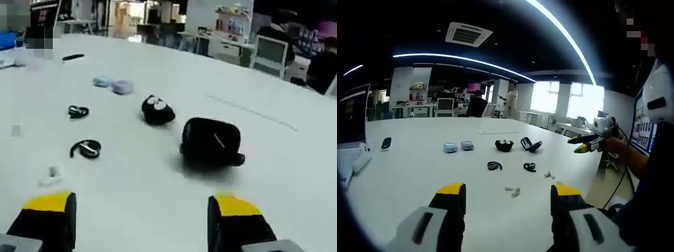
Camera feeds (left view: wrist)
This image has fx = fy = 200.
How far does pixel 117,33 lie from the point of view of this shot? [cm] It's roughly 513.5 cm from the lens.
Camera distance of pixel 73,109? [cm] Looks like 34.8 cm.
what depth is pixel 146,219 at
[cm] Approximately 19.4 cm.
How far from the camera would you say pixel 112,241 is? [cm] Close to 16.3 cm.
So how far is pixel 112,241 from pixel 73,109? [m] About 0.265 m.
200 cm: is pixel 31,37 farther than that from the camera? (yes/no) No.
